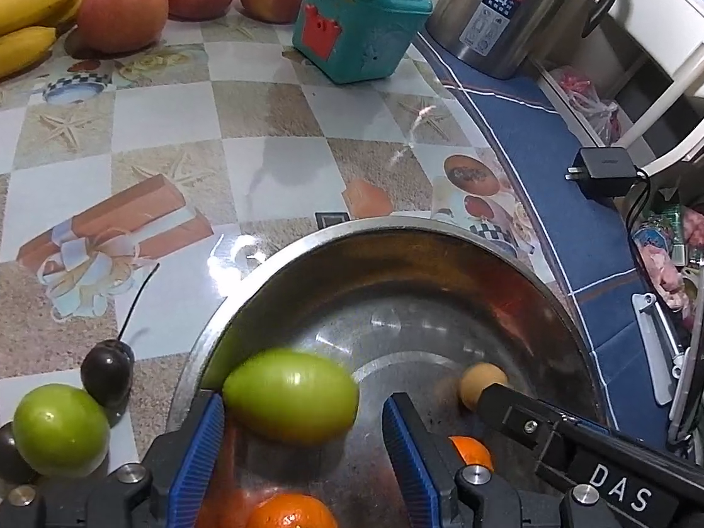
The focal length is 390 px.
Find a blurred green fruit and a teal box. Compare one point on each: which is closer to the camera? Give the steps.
Blurred green fruit: pixel (291, 404), depth: about 13.0 cm
Teal box: pixel (359, 25), depth: about 21.7 cm
Compare the depths: 13.0 < 21.7
Closer to the camera: blurred green fruit
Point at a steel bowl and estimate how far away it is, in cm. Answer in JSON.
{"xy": [532, 289], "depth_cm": 19.3}
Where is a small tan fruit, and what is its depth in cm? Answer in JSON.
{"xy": [482, 382], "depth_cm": 17.6}
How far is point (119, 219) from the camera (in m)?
0.18
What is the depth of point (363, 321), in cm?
19.3
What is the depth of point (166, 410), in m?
0.16
